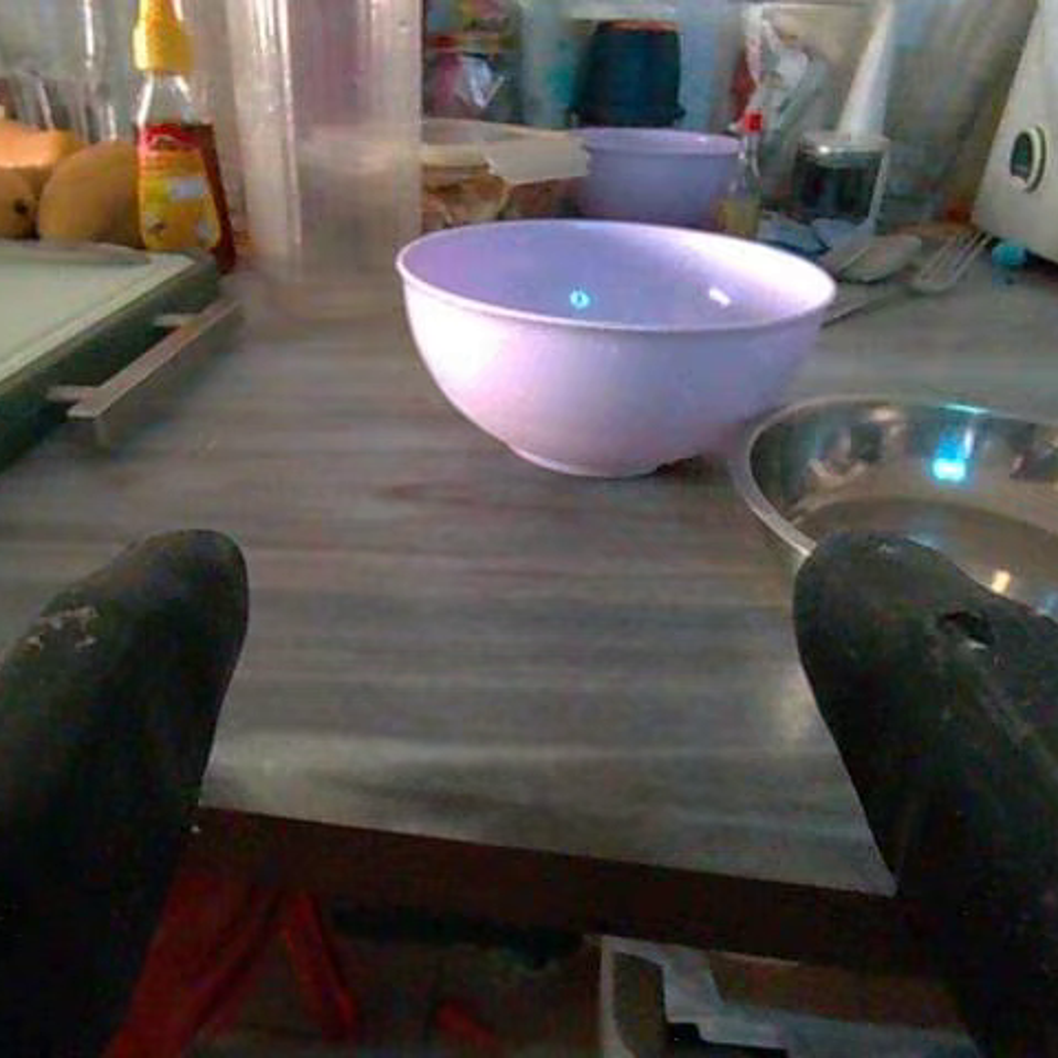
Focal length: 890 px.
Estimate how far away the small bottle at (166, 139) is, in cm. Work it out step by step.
Actual span ~ 3.9 cm
Opposite edges: (137, 144), (211, 132)
Span in the image = sqrt((211 - 137)**2 + (144 - 132)**2) = 75 px
Depth = focal length * actual span / span in the image = 890 * 3.9 / 75 = 46.3 cm
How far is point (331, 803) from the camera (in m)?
0.177
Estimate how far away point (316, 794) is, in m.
0.177
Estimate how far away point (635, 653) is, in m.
0.208
